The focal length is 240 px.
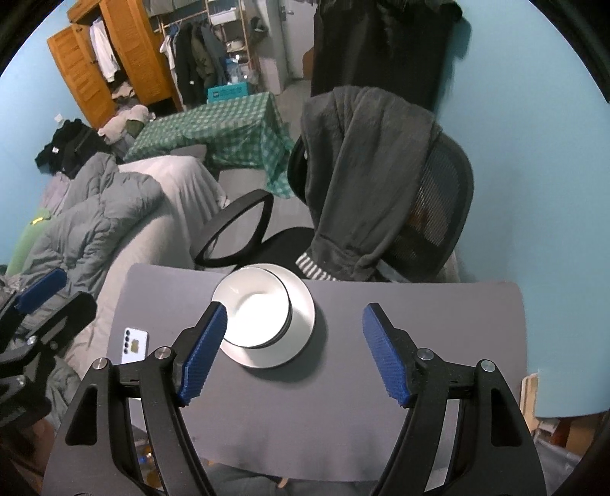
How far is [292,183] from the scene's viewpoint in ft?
1.845

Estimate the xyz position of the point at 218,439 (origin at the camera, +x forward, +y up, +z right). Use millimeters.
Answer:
(278, -319, -127)

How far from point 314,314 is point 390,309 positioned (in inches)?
5.33

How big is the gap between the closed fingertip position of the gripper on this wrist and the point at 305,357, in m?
0.251

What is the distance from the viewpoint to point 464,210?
311 millimetres

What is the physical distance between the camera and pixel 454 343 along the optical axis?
0.313 meters

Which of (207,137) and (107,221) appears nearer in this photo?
(107,221)

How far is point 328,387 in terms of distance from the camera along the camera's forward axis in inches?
12.34

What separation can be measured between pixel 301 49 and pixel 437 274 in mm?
2601

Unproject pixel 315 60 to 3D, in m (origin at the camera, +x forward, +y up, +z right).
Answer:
(0.643, 0.667, 0.072)

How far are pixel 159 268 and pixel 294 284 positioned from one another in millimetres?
302

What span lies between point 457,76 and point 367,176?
556 millimetres

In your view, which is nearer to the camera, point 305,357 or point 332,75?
point 305,357

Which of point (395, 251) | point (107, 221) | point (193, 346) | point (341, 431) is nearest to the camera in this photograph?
point (193, 346)

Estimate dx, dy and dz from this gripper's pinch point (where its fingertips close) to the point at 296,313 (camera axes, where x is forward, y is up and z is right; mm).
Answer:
(202, -59, 0)

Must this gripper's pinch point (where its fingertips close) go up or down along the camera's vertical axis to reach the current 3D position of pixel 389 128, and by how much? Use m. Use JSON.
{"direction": "up", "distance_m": 0.241}

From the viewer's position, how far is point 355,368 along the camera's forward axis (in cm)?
32.3

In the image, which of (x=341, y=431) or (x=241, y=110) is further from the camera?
(x=241, y=110)

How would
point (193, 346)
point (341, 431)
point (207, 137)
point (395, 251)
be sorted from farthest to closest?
point (207, 137), point (395, 251), point (341, 431), point (193, 346)

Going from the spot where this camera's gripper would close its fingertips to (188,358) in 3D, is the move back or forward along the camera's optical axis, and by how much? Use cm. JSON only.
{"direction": "back", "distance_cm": 5.8}

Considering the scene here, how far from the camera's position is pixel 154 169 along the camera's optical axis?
37.58 inches

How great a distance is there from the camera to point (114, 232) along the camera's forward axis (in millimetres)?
708

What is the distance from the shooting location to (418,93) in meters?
0.643

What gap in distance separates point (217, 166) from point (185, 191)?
583mm

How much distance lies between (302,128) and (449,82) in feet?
2.007

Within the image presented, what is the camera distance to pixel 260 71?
1.690 m

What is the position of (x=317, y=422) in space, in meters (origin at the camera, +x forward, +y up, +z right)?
(0.286, -0.269, 0.035)
